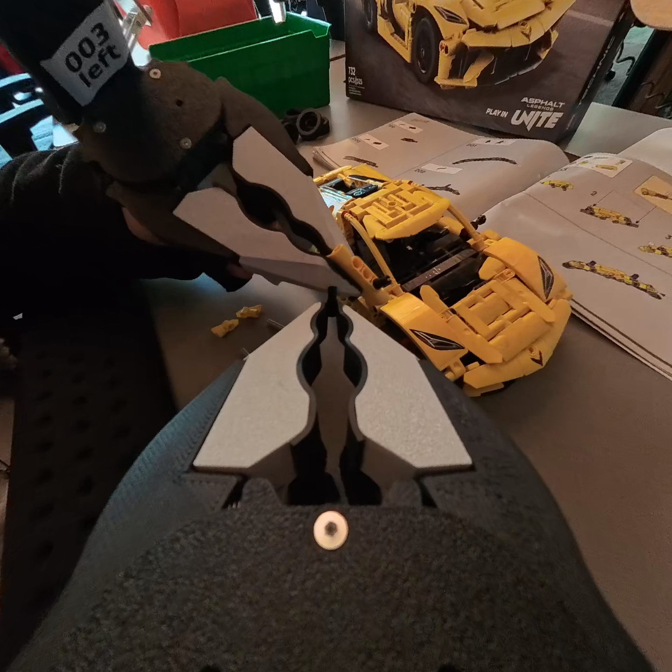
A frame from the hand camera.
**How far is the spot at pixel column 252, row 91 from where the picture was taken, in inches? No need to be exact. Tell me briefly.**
Close to 18 inches.

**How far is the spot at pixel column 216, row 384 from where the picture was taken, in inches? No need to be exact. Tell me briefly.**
Close to 3 inches.

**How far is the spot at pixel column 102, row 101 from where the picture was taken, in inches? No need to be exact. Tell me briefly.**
Close to 6 inches.

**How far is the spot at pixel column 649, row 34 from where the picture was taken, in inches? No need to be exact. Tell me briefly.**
Close to 45 inches.

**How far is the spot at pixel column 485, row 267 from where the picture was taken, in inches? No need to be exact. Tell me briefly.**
Close to 8 inches.

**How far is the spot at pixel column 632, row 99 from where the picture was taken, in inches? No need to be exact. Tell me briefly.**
Close to 42 inches.

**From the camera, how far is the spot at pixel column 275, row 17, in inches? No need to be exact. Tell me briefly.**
The depth is 22 inches.

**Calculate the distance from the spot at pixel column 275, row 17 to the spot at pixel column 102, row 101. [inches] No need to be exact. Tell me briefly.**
They're about 26 inches apart.

